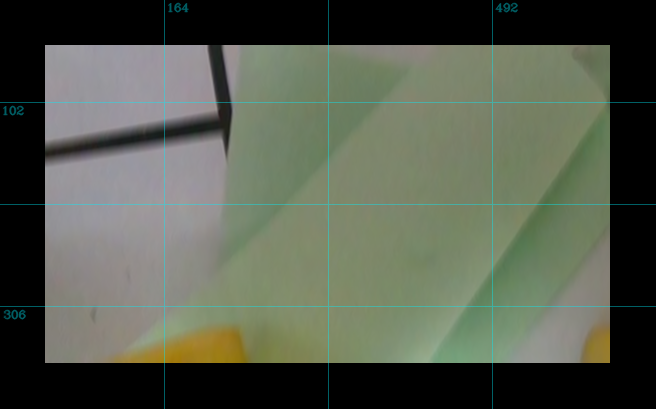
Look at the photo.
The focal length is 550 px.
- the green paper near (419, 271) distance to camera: 0.094 metres.
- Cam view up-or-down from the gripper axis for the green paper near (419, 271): Up.
